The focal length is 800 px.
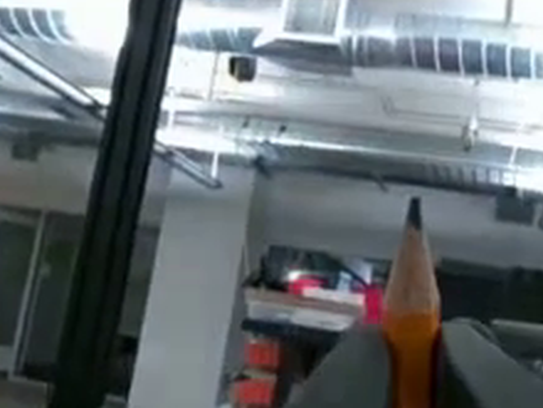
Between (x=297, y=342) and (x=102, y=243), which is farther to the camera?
(x=297, y=342)

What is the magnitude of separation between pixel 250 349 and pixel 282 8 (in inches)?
66.67

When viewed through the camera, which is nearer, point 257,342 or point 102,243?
point 102,243

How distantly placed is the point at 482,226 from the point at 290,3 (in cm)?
197.0

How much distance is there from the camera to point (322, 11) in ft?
12.205

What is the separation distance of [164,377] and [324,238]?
1362mm

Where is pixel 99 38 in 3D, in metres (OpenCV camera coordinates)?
(-0.878, -0.854, 4.221)

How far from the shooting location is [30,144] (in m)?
5.606

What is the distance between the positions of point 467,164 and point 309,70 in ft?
4.010

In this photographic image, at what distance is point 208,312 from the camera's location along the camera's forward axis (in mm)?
5202

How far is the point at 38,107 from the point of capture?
16.972ft

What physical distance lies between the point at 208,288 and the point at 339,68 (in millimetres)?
1807

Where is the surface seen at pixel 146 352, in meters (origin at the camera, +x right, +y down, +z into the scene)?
(-0.797, 0.962, 5.234)

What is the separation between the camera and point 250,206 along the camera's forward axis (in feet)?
17.206

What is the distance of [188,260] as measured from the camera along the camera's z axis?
529.0 cm

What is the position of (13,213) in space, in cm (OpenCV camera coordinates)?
(-178.4, 7.1, 569.8)

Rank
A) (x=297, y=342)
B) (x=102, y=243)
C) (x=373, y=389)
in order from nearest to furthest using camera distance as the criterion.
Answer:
(x=373, y=389), (x=102, y=243), (x=297, y=342)

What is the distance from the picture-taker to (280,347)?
282.7 centimetres

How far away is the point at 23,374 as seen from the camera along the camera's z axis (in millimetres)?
5563

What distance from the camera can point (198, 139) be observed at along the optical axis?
5038mm

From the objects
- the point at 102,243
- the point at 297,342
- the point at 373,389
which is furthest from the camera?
the point at 297,342
